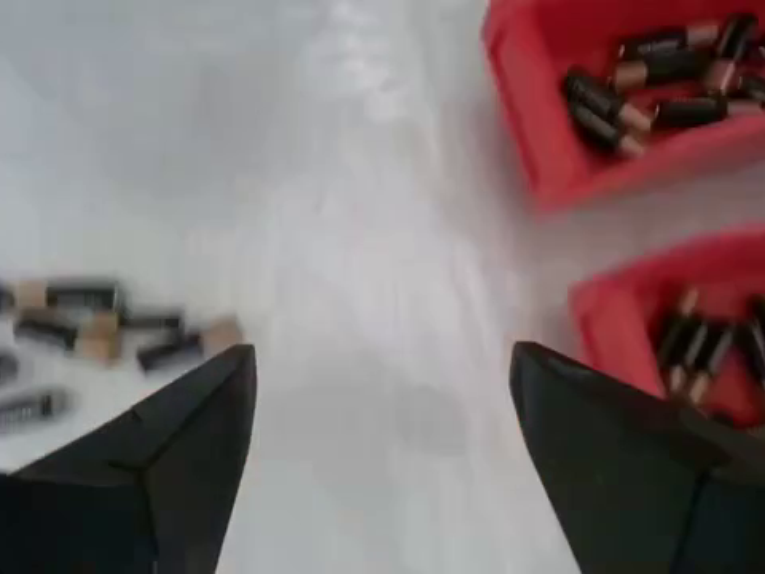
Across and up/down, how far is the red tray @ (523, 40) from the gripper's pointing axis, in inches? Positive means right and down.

2.8, -3.0

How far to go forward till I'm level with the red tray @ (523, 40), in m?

0.150

